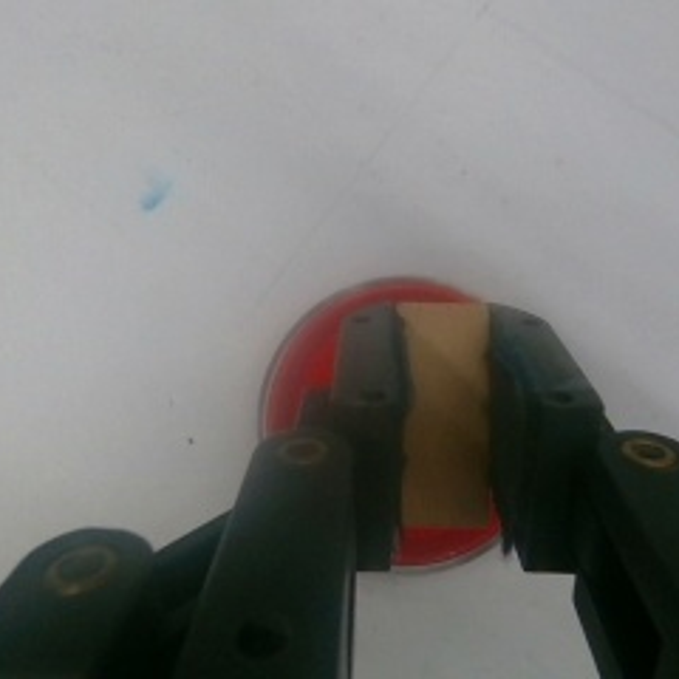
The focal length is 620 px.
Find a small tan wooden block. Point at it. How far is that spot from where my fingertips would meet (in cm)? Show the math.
Where the fingertips would meet: at (438, 375), depth ≈ 11.2 cm
Small tan wooden block: at (445, 329), depth ≈ 10.3 cm
Ahead = object depth - fingertip depth = 10.3 - 11.2 = -0.9 cm
Right of the fingertips ≈ 0.1 cm
Down from the fingertips ≈ -0.8 cm
Total distance = √(ahead² + right² + down²) = √((-0.9)² + 0.1² + (-0.8)²) = 1.2 cm
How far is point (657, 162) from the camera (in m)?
0.201
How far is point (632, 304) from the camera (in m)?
0.192
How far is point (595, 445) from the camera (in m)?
0.076
